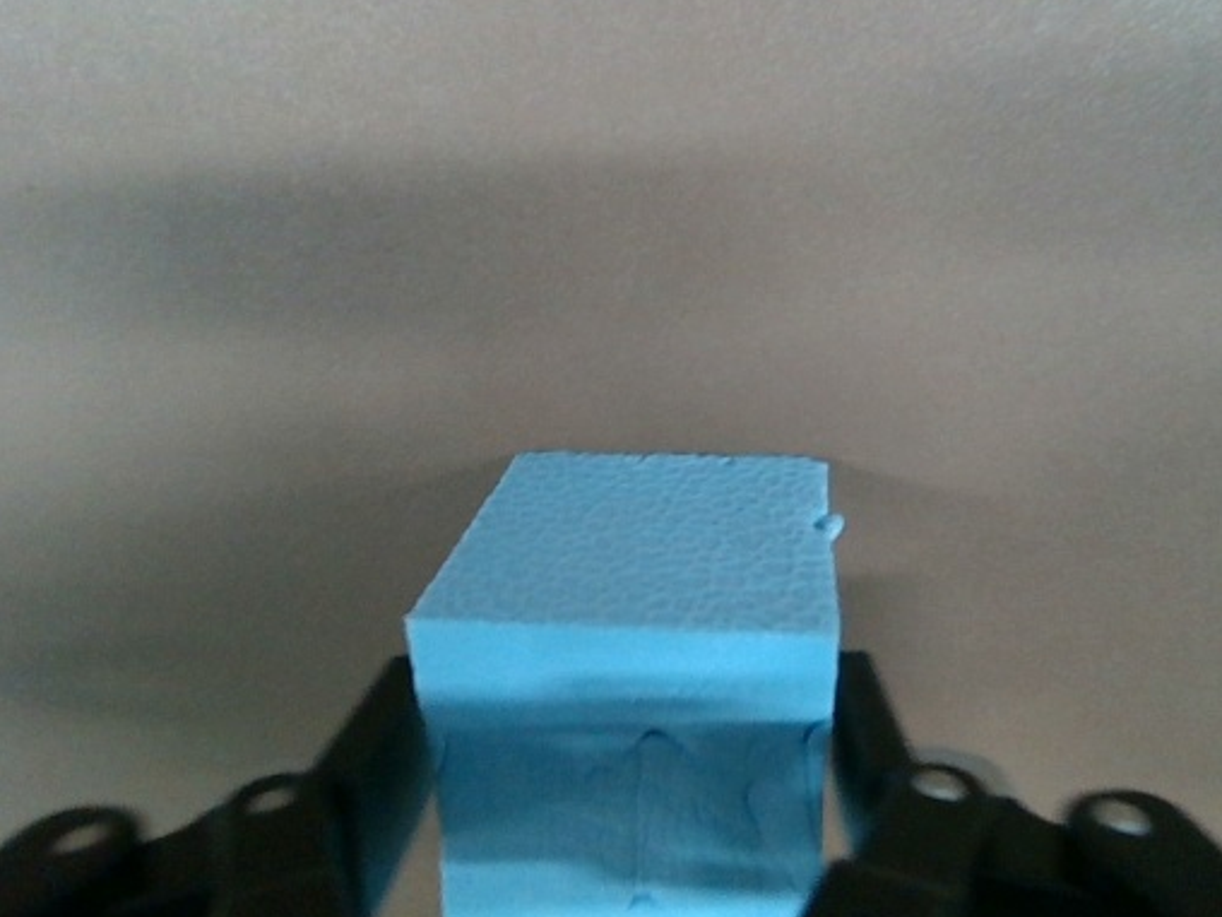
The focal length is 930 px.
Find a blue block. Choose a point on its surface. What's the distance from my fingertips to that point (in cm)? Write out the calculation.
Where the fingertips would meet: pixel (632, 694), depth ≈ 16.4 cm
Blue block: pixel (626, 626), depth ≈ 11.9 cm
Ahead = object depth - fingertip depth = 11.9 - 16.4 = -4.5 cm
Right of the fingertips ≈ 0.2 cm
Down from the fingertips ≈ -2.5 cm
Total distance = √(ahead² + right² + down²) = √((-4.5)² + 0.2² + (-2.5)²) = 5.2 cm
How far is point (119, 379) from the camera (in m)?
0.178
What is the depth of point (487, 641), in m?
0.120
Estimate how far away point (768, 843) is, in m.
0.124
